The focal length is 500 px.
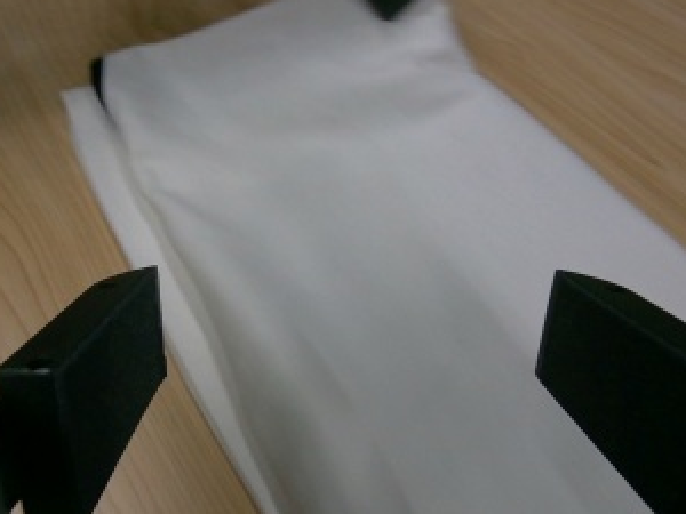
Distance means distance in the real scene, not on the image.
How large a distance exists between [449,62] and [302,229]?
0.12 meters

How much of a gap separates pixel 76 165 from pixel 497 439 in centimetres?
20.0

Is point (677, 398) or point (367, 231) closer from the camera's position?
point (677, 398)

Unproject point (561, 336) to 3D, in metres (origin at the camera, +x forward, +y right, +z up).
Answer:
(0.094, 0.040, -0.015)

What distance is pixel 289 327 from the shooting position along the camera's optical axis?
0.18 m

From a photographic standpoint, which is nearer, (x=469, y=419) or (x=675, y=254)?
(x=469, y=419)

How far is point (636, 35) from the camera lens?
0.31 metres

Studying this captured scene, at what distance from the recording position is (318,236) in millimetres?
199

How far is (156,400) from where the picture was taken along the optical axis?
0.524ft

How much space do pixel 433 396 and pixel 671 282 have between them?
11.3cm

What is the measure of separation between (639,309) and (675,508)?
2.9 cm

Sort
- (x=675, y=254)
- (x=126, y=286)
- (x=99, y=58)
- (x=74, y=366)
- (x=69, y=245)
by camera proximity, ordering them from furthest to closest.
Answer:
(x=99, y=58) → (x=675, y=254) → (x=69, y=245) → (x=126, y=286) → (x=74, y=366)

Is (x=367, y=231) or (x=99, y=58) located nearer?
(x=367, y=231)

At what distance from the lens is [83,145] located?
21.6 centimetres

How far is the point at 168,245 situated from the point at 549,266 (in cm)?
15.2

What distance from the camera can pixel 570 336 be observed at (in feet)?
0.30

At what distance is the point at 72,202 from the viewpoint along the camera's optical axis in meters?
0.20

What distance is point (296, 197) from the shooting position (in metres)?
0.21

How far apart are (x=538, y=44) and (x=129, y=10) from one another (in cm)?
23.4

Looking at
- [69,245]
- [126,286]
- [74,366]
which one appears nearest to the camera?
[74,366]

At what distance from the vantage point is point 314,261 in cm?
19.3

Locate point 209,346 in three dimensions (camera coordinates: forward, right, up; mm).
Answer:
(171, -47, -31)

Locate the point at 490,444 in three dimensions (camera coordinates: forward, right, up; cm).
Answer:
(16.7, 4.8, -6.2)
